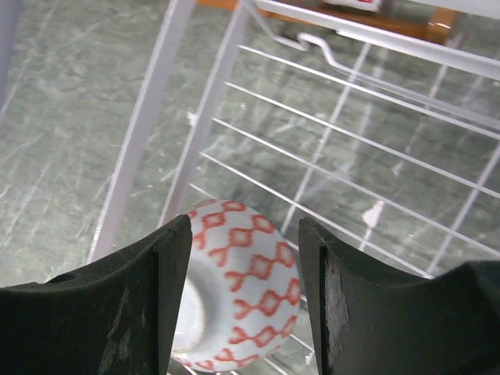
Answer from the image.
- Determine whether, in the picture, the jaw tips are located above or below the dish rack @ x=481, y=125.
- Below
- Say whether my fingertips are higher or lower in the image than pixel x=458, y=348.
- Higher
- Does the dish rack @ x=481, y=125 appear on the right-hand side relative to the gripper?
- Yes
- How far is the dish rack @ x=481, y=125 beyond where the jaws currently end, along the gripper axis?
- 6.9 cm
